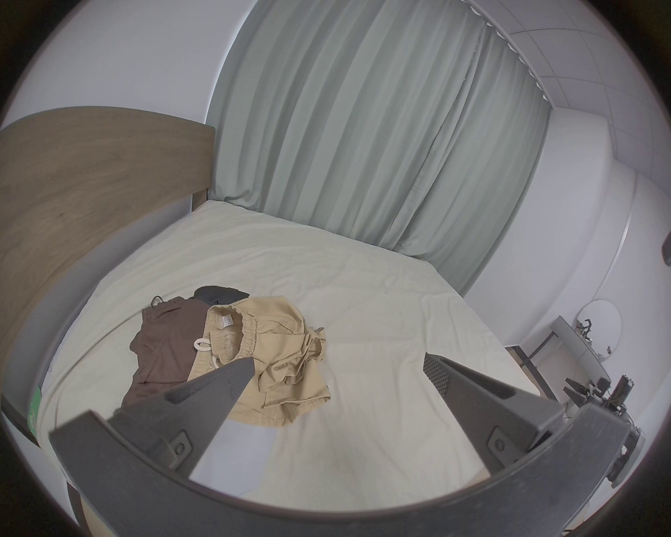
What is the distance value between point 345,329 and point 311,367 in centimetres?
23.5

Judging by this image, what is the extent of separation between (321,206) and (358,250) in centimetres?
41.8

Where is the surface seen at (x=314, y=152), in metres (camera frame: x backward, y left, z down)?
(-1.022, 0.132, -0.738)

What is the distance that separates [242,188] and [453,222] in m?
1.710

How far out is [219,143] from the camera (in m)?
0.830

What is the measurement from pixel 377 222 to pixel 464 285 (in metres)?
1.387

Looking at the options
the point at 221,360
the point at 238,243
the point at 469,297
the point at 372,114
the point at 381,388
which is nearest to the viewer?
the point at 221,360

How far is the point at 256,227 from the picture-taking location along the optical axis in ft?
3.093

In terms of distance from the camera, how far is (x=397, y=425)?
1.140 ft

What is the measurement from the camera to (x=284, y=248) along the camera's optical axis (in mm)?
868

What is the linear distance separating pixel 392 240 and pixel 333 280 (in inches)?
34.95

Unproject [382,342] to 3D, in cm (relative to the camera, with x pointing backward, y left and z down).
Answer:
(-57.6, -15.7, 25.0)

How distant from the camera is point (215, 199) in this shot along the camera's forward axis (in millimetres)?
1023

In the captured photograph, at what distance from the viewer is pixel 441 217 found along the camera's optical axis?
139.3 cm

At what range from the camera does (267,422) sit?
0.879ft

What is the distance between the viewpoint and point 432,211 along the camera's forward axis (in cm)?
136.1

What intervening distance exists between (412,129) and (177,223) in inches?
61.09

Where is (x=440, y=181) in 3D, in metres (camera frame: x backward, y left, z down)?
(-1.236, -0.835, -0.700)

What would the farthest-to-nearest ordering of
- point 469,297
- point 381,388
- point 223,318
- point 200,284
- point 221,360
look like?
1. point 469,297
2. point 200,284
3. point 381,388
4. point 223,318
5. point 221,360

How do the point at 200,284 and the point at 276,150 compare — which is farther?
the point at 276,150

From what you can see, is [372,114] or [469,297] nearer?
[372,114]

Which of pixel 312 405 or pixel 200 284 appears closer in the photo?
pixel 312 405

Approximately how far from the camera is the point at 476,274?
70.32 inches
